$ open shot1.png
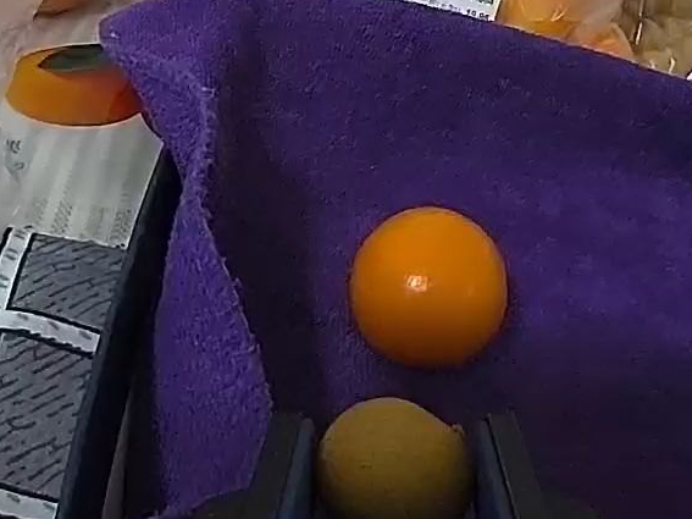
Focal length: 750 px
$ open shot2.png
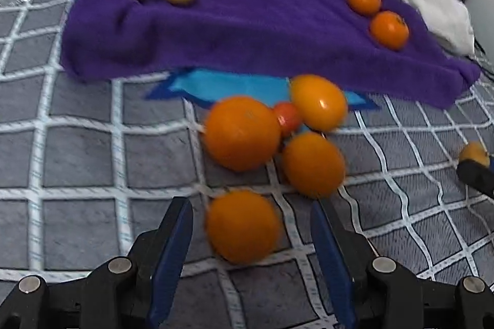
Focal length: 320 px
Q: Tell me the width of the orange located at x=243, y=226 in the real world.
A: 3.2 cm.
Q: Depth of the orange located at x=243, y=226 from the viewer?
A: 12.2 cm.
